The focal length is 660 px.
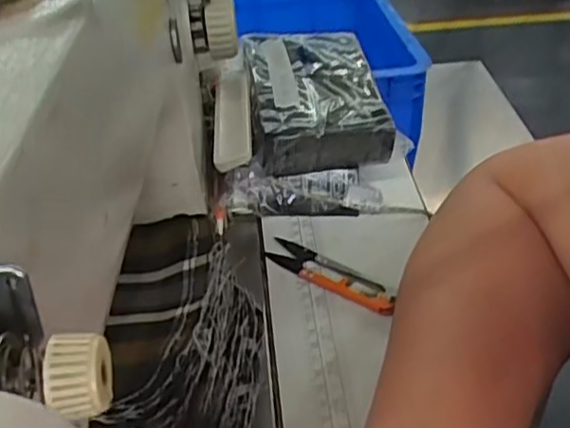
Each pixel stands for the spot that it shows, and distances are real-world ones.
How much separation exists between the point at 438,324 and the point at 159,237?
0.506 feet

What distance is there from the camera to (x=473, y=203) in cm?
38.3

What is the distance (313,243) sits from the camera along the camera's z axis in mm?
458

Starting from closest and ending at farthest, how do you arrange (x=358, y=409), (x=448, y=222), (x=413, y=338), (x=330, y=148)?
(x=413, y=338), (x=358, y=409), (x=448, y=222), (x=330, y=148)

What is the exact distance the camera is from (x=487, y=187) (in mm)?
387

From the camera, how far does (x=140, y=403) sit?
27.8 centimetres

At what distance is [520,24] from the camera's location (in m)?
1.989

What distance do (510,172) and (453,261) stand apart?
8.0 centimetres

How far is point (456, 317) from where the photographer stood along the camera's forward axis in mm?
313

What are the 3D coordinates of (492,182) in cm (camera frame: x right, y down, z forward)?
(12.3, -1.9, 38.8)

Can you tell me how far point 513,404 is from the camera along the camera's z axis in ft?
0.926

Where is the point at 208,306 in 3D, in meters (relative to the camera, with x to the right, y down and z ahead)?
(-0.036, 0.044, 0.318)

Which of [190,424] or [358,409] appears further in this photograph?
[358,409]

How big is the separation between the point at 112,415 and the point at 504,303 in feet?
0.609

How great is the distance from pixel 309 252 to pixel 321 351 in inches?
3.12

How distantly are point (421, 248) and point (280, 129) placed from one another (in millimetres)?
134

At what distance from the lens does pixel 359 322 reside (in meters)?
0.399

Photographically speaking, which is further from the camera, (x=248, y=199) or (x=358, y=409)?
(x=248, y=199)

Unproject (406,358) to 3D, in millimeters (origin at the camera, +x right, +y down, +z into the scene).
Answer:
(56, 67, 306)

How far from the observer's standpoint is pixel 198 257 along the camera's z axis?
13.18 inches

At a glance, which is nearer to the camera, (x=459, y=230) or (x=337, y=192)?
(x=459, y=230)

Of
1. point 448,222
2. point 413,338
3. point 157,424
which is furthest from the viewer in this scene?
point 448,222

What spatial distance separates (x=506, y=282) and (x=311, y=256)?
14.8cm
